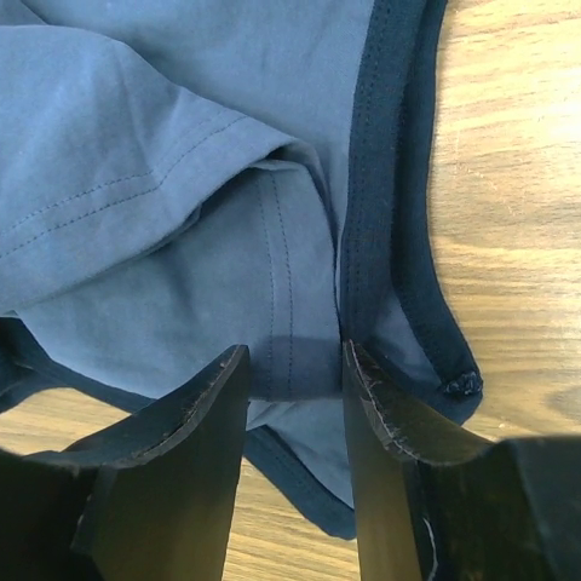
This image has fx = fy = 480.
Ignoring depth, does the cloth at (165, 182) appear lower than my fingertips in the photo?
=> No.
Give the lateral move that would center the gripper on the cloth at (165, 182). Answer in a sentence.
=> It's 41 mm to the left.
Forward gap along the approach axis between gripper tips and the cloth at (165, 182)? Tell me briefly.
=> 43 mm or so.
